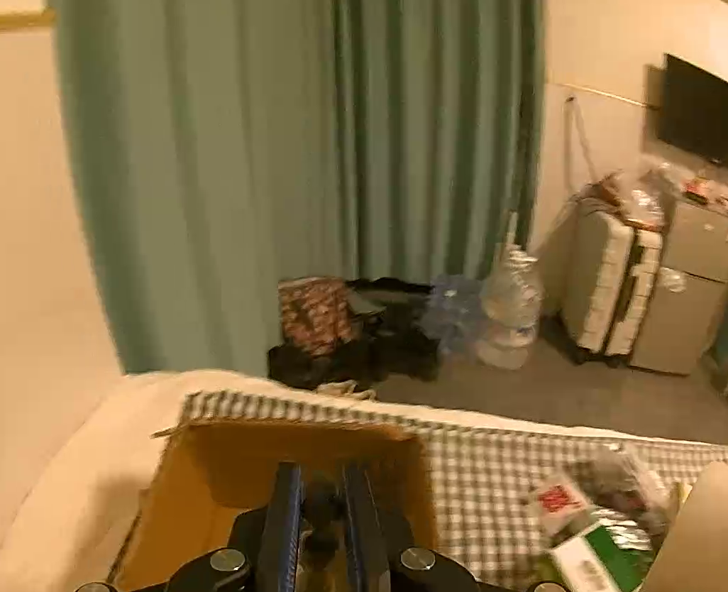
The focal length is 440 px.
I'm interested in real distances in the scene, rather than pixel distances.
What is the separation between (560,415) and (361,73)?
1522mm

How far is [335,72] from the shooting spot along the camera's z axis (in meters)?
1.647

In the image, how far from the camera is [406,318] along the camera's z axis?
69.47 inches

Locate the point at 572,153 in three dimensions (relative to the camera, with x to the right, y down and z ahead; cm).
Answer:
(88.4, -62.5, 163.2)

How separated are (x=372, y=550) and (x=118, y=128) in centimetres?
67.9

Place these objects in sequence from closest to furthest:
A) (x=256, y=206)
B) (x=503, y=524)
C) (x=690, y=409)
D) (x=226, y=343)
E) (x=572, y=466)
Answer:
(x=503, y=524)
(x=572, y=466)
(x=226, y=343)
(x=256, y=206)
(x=690, y=409)

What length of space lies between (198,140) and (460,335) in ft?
3.711

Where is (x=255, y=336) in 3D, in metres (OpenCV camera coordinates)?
(-0.291, 0.107, 1.140)

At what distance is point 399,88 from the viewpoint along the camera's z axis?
66.86 inches

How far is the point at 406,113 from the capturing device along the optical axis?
1.740 metres

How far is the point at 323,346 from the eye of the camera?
58.88 inches

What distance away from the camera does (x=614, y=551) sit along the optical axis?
0.992 feet

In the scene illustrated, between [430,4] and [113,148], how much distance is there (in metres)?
1.544

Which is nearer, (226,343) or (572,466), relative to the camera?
(572,466)

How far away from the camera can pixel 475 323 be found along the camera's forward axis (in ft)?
5.098

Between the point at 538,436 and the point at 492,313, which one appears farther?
the point at 492,313

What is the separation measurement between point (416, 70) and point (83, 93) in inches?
57.54

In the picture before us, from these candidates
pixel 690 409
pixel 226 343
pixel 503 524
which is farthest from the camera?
pixel 690 409

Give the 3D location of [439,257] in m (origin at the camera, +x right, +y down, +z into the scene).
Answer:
(0.350, -0.183, 2.004)

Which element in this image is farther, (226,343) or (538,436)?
(226,343)

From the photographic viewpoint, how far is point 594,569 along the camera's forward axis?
0.288 metres

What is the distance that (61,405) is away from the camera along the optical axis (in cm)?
43.4

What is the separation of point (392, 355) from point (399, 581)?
1442 mm
